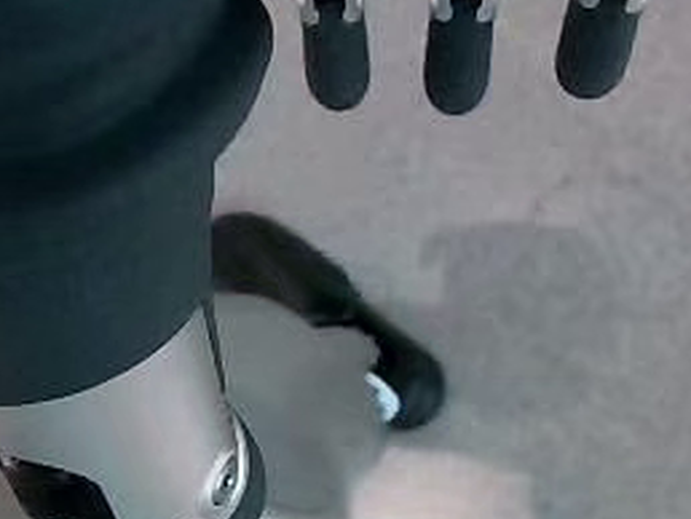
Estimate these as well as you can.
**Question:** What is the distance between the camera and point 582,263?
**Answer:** 52.0 centimeters

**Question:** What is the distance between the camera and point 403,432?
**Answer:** 53.5 centimeters

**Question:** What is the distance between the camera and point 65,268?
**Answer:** 8.2 centimeters

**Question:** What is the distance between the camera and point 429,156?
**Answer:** 54.2 centimeters

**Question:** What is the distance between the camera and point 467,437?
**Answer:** 52.5 centimeters

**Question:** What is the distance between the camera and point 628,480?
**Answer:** 50.5 centimeters

